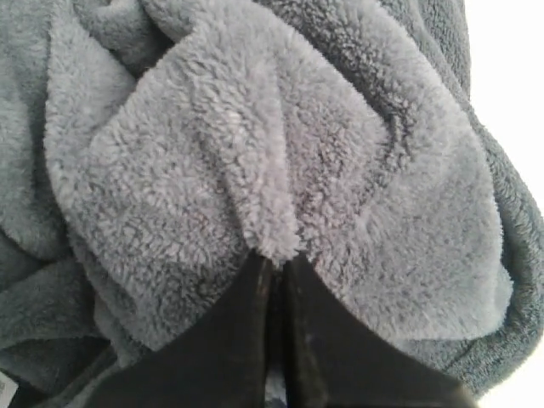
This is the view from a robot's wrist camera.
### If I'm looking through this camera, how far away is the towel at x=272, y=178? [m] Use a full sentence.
The towel at x=272, y=178 appears at a camera distance of 0.119 meters.

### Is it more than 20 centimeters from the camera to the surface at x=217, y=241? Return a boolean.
false

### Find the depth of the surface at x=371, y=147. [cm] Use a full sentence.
From the lens, the surface at x=371, y=147 is about 12.8 centimeters away.

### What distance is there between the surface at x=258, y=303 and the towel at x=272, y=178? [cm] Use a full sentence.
distance from the surface at x=258, y=303 to the towel at x=272, y=178 is roughly 4.2 centimeters

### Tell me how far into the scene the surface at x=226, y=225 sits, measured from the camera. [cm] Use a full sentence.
From the lens, the surface at x=226, y=225 is about 12.2 centimeters away.

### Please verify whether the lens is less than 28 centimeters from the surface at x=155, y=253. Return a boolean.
true

